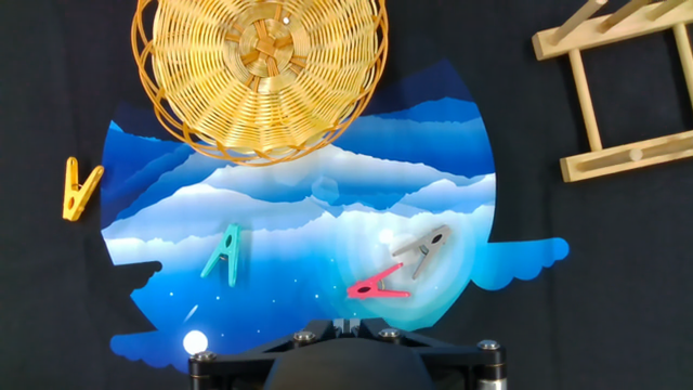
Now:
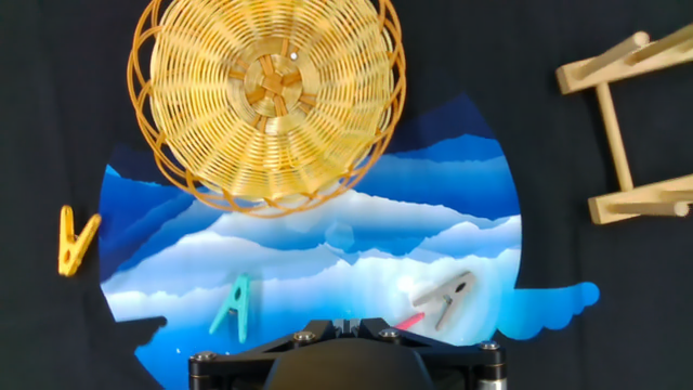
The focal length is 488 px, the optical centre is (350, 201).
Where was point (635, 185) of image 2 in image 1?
[604, 146]
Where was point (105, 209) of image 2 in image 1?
[108, 161]
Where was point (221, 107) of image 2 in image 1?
[217, 68]
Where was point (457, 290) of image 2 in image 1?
[433, 241]
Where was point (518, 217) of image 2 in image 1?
[493, 175]
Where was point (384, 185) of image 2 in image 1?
[369, 144]
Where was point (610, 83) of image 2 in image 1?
[582, 50]
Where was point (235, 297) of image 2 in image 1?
[226, 244]
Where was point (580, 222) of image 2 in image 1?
[552, 180]
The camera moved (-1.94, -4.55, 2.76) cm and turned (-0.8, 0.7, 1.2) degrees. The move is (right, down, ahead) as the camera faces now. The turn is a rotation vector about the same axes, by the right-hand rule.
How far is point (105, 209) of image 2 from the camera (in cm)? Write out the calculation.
Same point in image 1: (108, 161)
Lens distortion: small
Without the rotation = (108, 161) rotated by (0.8, -0.7, -1.2) degrees = (99, 159)
Shift in y = 159 - 209 = -50 px
Pixels from centre = 159 - 201 = -42 px
Depth = (focal length · move down - pixels from centre · move ahead) / shift = (488 · (-4.55) - (-42) · 2.76) / (-50) = (-2220.4 - (-115.92)) / (-50) = -2104.48 / (-50) = 42.1 cm
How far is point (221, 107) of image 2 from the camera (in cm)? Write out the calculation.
Same point in image 1: (217, 68)
Lens distortion: small
Without the rotation = (217, 68) rotated by (0.8, -0.7, -1.2) degrees = (207, 63)
Shift in y = 63 - 107 = -44 px
Pixels from centre = 63 - 201 = -138 px
Depth = (focal length · move down - pixels from centre · move ahead) / shift = (488 · (-4.55) - (-138) · 2.76) / (-44) = (-2220.4 - (-380.88)) / (-44) = -1839.52 / (-44) = 41.8 cm
